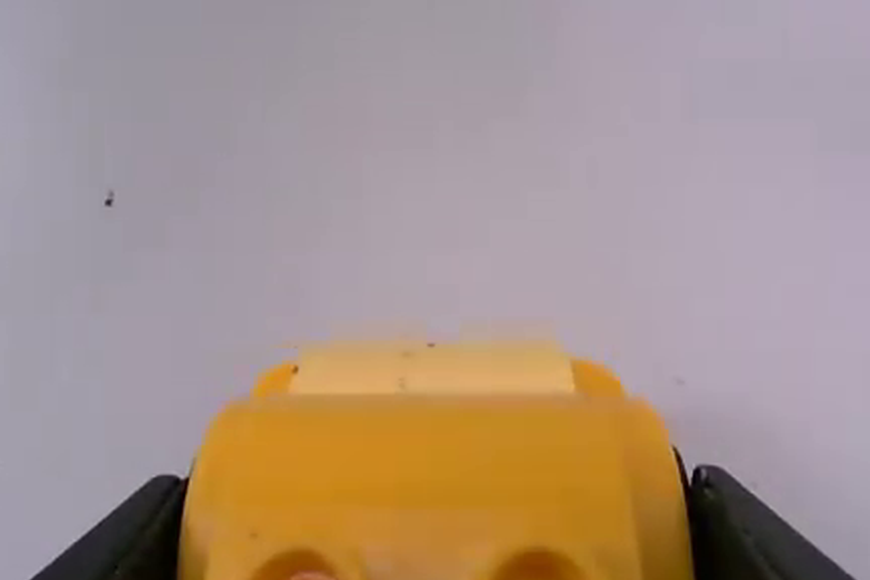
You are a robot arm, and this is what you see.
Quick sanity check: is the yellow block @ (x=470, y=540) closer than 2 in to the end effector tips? yes
